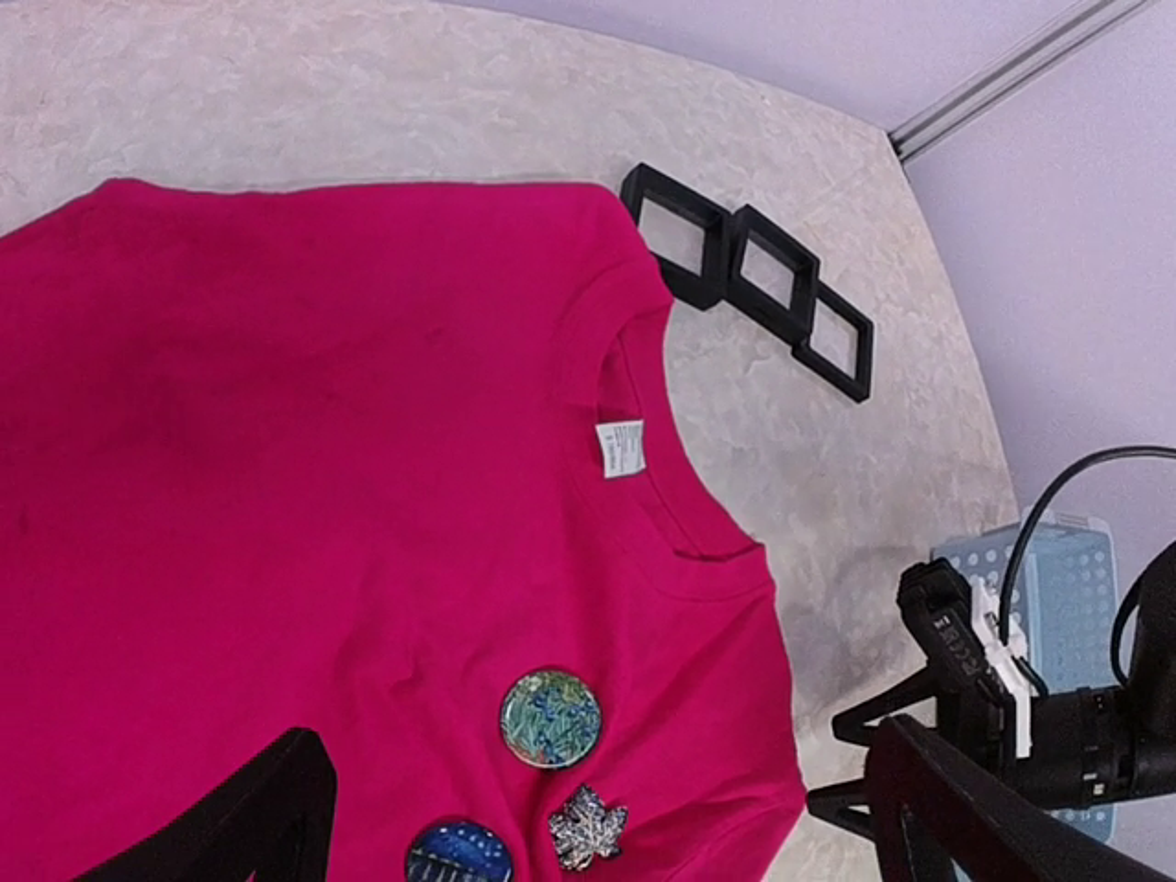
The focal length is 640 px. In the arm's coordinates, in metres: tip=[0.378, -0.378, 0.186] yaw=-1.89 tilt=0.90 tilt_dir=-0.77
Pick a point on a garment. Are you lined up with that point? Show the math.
Garment: at (307, 495)
Spot straight below the gripper: (382, 695)
Offset right in the image ≈ -0.036 m
Offset up in the image ≈ 0.077 m
Image right, in the arm's axes = (cos(yaw), sin(yaw)) = (cos(-1.89), sin(-1.89)) = (-0.314, -0.949)
Image up, in the arm's axes = (-sin(yaw), cos(yaw)) = (0.949, -0.314)
Move = offset right × image right + offset up × image up = -0.036 × (-0.314, -0.949) + 0.077 × (0.949, -0.314) = (0.084, 0.010) m
New position = tip + move = (0.378, -0.378) + (0.084, 0.010) = (0.462, -0.368) m
Length of the move = √(0.084² + 0.010²) = 0.085 m
Lined up (within 0.02 m)? 0.085 ≥ 0.02, so no
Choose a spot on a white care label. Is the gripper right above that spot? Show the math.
White care label: at (621, 440)
Spot straight below the gripper: (382, 695)
Offset right in the image ≈ 0.096 m
Offset up in the image ≈ 0.116 m
Image right, in the arm's axes = (cos(yaw), sin(yaw)) = (cos(-1.89), sin(-1.89)) = (-0.314, -0.949)
Image up, in the arm's axes = (-sin(yaw), cos(yaw)) = (0.949, -0.314)
Move = offset right × image right + offset up × image up = 0.096 × (-0.314, -0.949) + 0.116 × (0.949, -0.314) = (0.080, -0.128) m
New position = tip + move = (0.378, -0.378) + (0.080, -0.128) = (0.458, -0.506) m
Length of the move = √(0.080² + (-0.128)²) = 0.151 m
Lined up (within 0.02 m)? 0.151 ≥ 0.02, so no
